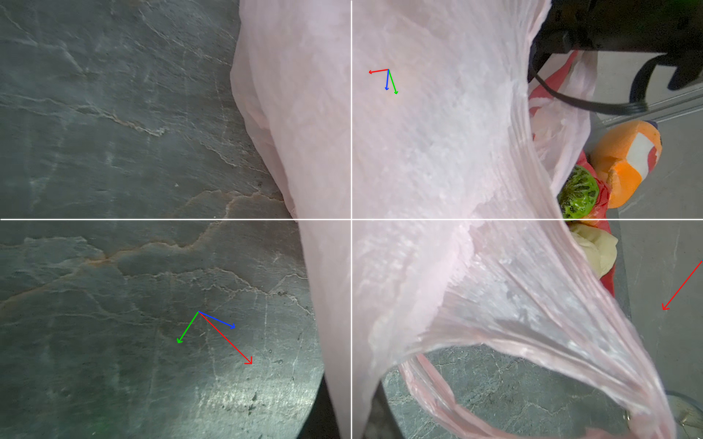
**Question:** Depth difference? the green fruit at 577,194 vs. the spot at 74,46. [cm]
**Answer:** 17.4 cm

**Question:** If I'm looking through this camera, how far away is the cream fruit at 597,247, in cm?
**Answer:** 30.4 cm

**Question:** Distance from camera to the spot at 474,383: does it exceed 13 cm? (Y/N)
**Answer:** Y

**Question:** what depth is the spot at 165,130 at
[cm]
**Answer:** 13.9 cm

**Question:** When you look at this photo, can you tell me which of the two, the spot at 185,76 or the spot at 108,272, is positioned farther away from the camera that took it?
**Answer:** the spot at 185,76

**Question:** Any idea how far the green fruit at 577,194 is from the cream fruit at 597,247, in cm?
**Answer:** 6.8 cm

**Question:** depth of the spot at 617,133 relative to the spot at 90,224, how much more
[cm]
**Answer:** 39.8 cm

